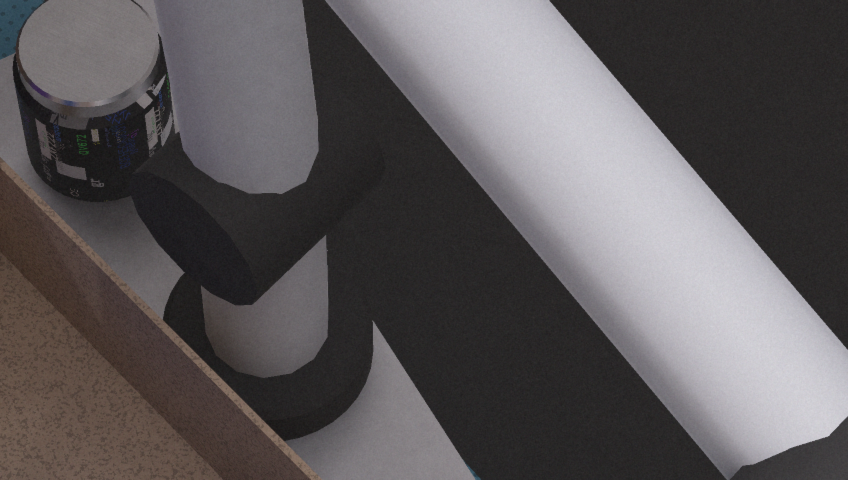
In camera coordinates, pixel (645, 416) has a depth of 240 cm.
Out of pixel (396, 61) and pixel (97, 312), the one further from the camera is pixel (97, 312).
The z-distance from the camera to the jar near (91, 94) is 169 cm.
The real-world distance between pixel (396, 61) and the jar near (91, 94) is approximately 50 cm.
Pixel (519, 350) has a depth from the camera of 243 cm.
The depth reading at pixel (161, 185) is 152 cm.
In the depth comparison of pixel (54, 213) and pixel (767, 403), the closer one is pixel (767, 403).
